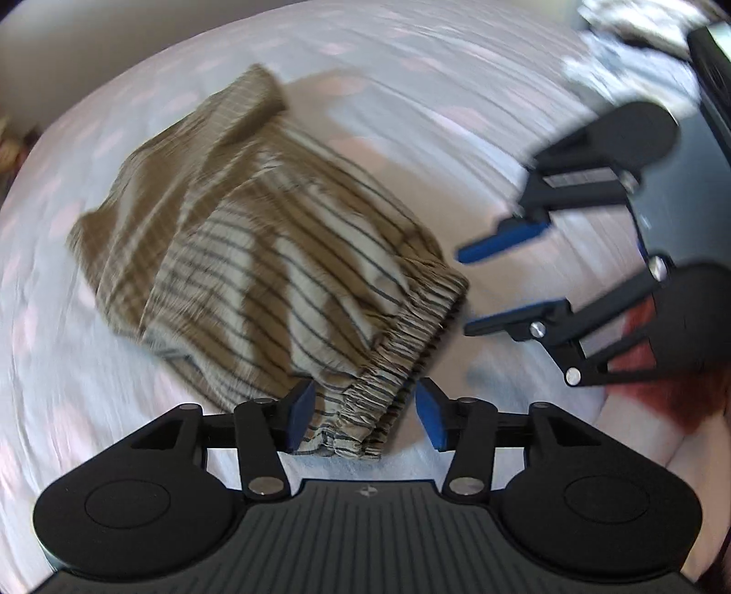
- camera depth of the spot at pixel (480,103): 36.8 centimetres
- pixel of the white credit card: white credit card not found
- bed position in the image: (457,114)
